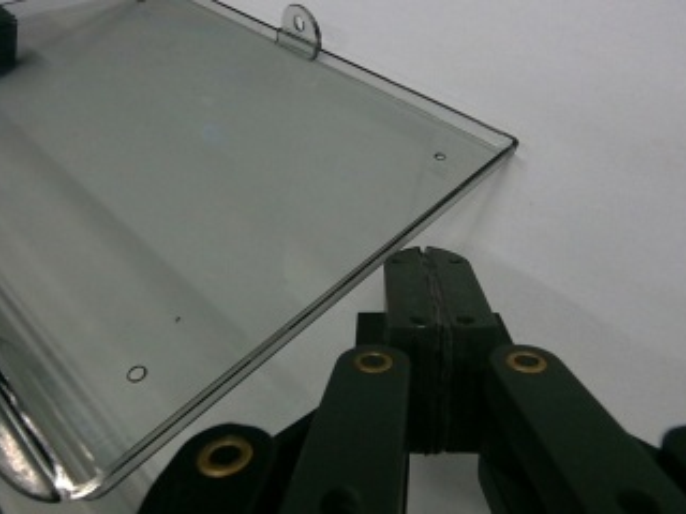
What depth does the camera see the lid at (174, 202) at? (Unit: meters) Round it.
0.15
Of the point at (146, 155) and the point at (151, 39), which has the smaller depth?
point at (146, 155)
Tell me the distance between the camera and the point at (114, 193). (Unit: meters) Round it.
0.15
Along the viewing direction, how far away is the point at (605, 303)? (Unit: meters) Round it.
0.10
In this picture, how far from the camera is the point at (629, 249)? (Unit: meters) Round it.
0.11
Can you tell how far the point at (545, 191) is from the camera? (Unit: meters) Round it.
0.12
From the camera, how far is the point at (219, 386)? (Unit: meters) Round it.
0.11
